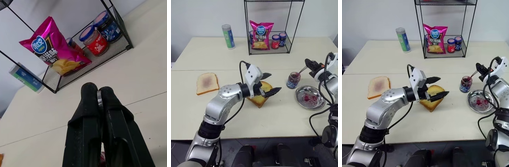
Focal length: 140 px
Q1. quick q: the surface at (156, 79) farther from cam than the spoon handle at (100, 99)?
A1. Yes.

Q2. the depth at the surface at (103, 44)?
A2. 410 mm.

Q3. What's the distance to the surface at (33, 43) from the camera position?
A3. I'd estimate 394 mm.

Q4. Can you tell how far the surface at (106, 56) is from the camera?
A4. 404 mm or so.

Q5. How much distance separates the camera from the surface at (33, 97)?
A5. About 612 mm.

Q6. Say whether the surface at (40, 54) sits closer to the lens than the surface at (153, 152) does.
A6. No.

